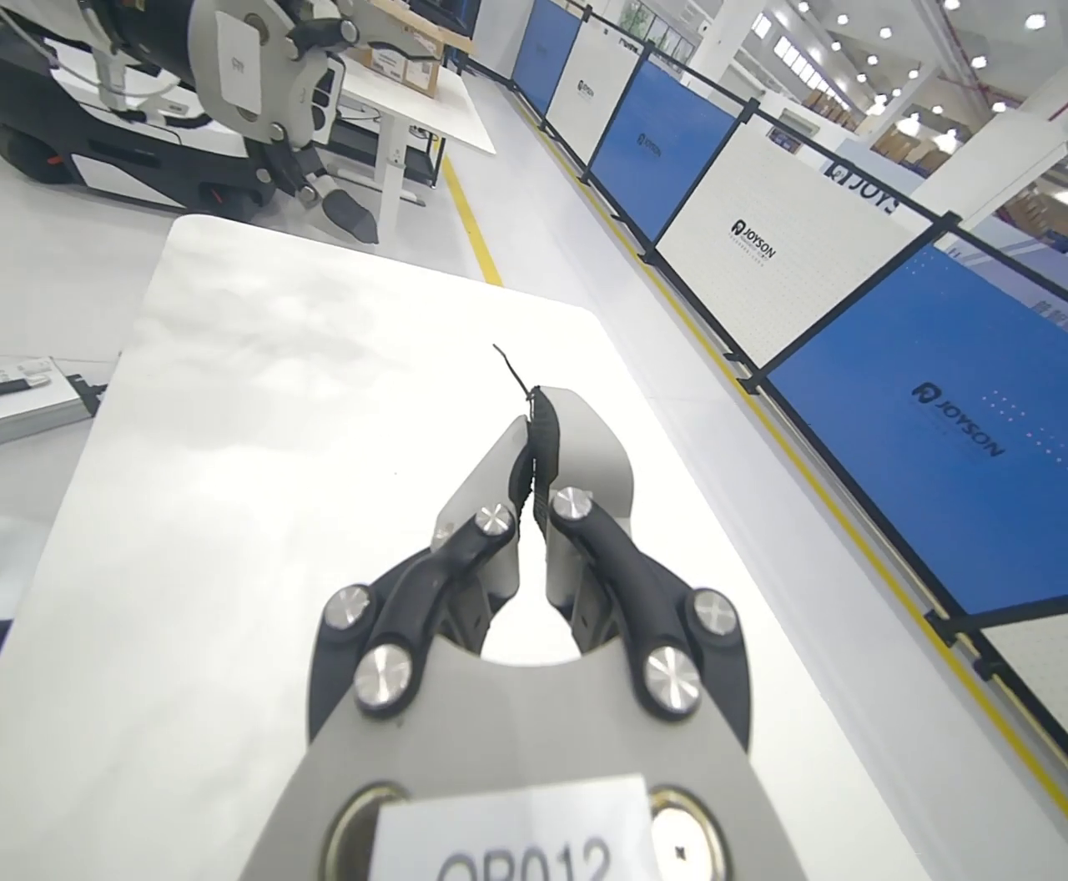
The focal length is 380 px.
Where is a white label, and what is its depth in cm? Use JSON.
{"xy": [239, 41], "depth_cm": 20.2}
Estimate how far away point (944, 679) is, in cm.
148.1
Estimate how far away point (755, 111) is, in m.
2.35
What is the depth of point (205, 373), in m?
0.31
